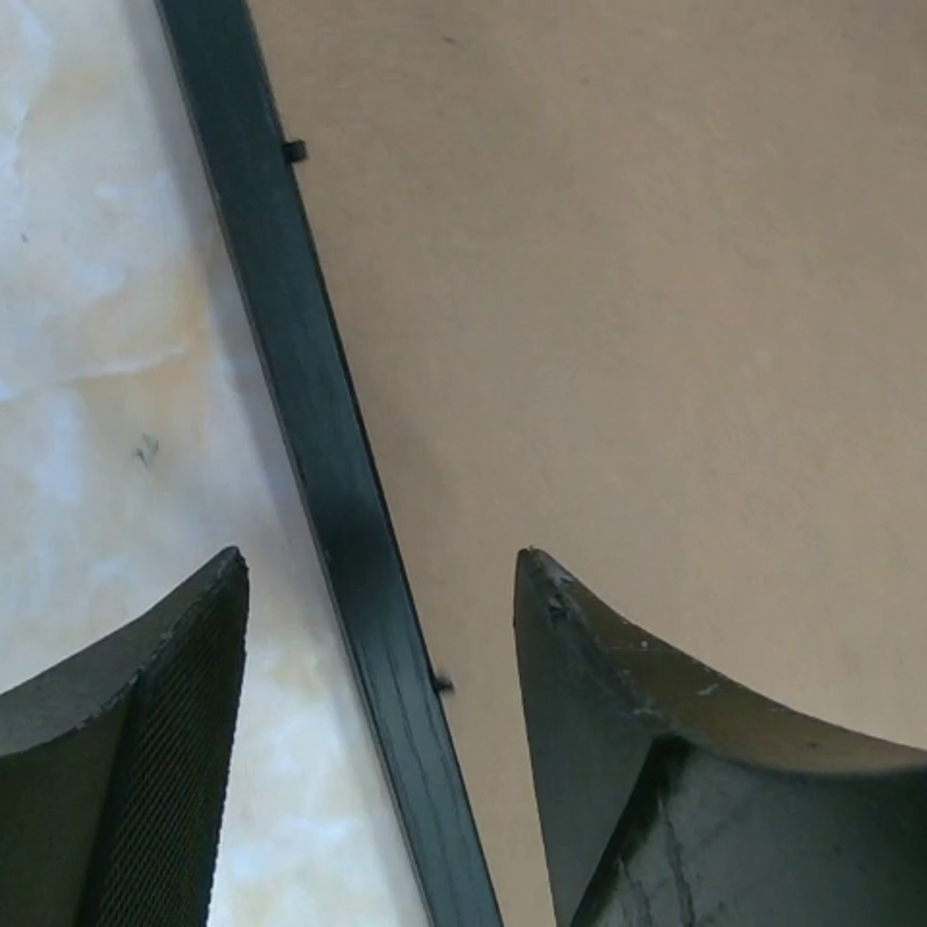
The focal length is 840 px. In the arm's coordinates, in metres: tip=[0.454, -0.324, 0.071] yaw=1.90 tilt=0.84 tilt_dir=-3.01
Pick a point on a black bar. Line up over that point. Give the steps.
Black bar: at (217, 66)
Spot straight below the gripper: (348, 543)
Offset right in the image ≈ -0.027 m
Offset up in the image ≈ 0.098 m
Image right, in the arm's axes = (cos(yaw), sin(yaw)) = (cos(1.90), sin(1.90)) = (-0.323, 0.946)
Image up, in the arm's axes = (-sin(yaw), cos(yaw)) = (-0.946, -0.323)
Move = offset right × image right + offset up × image up = -0.027 × (-0.323, 0.946) + 0.098 × (-0.946, -0.323) = (-0.084, -0.057) m
New position = tip + move = (0.454, -0.324) + (-0.084, -0.057) = (0.370, -0.381) m
Distance to move = √((-0.084)² + (-0.057)²) = 0.102 m
Already lined up (within 0.02 m)? 0.102 ≥ 0.02, so no
